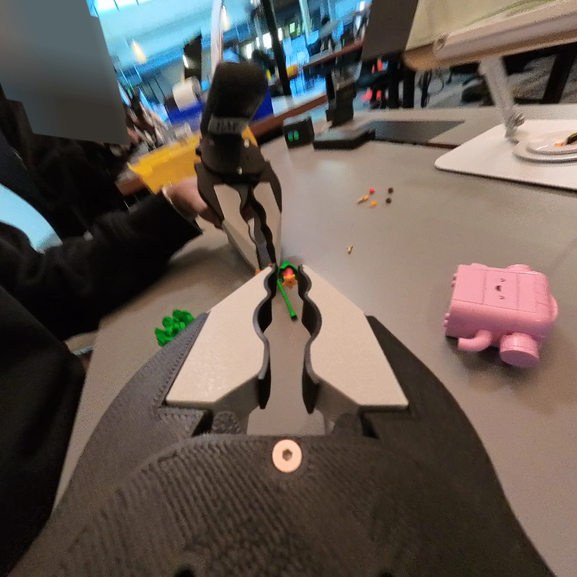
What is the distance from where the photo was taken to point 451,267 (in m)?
0.22

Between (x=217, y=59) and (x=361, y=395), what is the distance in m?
1.48

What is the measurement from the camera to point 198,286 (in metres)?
0.32

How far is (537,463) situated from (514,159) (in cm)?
34.9

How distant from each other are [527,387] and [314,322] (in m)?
0.14

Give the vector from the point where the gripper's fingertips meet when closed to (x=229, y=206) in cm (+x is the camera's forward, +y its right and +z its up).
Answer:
(10.5, -6.3, 7.3)

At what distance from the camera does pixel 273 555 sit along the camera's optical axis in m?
0.04

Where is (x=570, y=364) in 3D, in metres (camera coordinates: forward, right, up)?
(0.143, 0.167, -0.045)

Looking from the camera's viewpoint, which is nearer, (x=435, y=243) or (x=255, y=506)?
(x=255, y=506)

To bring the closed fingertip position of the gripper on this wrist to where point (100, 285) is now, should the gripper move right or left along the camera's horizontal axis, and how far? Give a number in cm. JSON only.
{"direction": "left", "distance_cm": 24.9}

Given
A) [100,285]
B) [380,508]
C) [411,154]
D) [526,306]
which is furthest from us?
[411,154]

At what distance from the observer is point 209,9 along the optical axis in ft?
14.82

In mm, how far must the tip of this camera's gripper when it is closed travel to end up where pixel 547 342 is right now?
173

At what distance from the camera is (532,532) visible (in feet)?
0.35

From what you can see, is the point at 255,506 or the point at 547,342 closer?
the point at 255,506

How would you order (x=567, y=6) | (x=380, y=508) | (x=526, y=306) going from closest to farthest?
(x=380, y=508), (x=526, y=306), (x=567, y=6)

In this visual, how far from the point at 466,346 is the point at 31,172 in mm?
1183

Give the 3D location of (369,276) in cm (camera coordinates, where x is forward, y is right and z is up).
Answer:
(24.2, 8.1, 1.2)

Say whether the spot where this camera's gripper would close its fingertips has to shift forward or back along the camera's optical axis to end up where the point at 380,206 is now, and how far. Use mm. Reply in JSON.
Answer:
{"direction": "forward", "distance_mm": 175}

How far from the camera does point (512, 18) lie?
0.20m

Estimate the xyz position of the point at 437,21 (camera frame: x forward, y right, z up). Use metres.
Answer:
(0.261, 0.160, 0.288)

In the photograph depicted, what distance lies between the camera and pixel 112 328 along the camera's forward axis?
0.31 m

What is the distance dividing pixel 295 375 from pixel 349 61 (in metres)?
2.78

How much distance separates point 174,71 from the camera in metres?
4.61

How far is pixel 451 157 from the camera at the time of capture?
14.04 inches

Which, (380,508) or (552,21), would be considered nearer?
(380,508)

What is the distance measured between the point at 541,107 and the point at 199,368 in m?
0.62
